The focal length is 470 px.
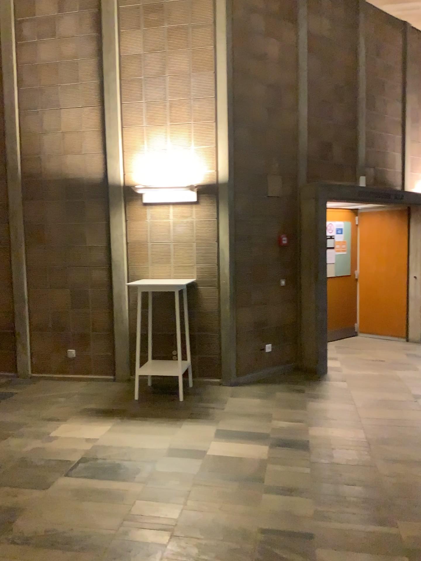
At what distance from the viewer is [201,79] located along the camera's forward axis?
491 centimetres

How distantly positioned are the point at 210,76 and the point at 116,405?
3.49 meters

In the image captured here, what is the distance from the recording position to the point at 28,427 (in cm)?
395

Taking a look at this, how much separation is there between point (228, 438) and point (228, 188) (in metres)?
2.53

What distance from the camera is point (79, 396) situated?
4688 mm

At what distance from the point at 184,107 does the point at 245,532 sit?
4.04 m

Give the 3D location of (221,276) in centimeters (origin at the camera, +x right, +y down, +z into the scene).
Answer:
(13, 2, 495)

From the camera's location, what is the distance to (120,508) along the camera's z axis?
8.98 ft

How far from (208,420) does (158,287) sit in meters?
1.42

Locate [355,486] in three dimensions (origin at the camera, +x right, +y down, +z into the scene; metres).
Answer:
(0.92, 1.35, 2.95)

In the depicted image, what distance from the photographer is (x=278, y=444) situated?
357cm

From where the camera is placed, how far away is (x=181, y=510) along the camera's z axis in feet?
8.88

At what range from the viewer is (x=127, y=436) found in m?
3.75

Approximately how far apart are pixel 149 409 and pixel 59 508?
162cm

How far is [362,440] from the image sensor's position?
362 cm

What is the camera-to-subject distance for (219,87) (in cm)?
488

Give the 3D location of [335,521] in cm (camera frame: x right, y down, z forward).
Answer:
(70, 138, 259)
